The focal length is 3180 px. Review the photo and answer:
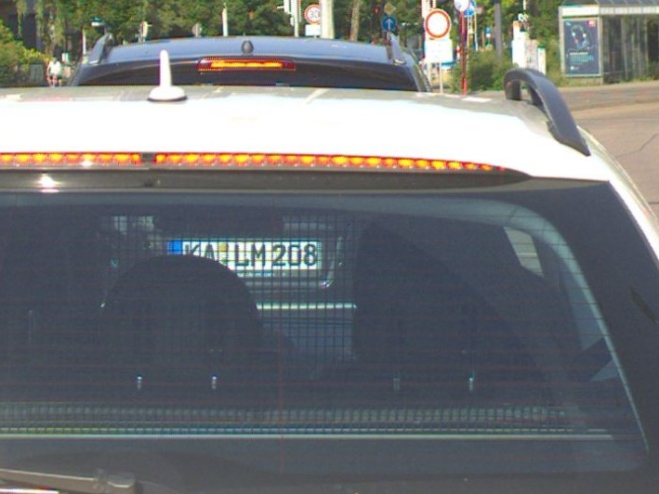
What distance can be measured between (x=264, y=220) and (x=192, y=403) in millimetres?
383

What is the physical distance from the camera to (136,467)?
335 centimetres

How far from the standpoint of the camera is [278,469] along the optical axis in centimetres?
342

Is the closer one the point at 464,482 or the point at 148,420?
the point at 148,420

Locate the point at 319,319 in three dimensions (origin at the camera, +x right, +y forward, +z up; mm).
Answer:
(-11, 3612, -82)

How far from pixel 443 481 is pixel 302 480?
286 millimetres

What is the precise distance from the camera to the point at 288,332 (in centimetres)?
367

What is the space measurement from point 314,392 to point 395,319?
0.98ft

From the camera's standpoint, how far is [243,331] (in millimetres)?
3542

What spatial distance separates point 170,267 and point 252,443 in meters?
0.25

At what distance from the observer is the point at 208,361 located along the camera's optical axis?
386 centimetres

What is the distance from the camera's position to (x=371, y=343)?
11.7ft

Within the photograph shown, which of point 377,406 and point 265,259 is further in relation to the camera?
point 265,259

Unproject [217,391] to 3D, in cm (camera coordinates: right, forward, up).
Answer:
(-12, 340, -15)

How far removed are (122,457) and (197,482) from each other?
86mm

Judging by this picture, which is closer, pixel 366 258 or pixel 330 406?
pixel 330 406

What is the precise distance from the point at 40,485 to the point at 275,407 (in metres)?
0.27

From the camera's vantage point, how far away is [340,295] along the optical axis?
12.0ft

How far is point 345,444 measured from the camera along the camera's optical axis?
3381 mm

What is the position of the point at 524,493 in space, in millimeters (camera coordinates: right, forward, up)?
(217, 3550, -272)

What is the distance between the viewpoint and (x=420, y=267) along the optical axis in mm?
3603
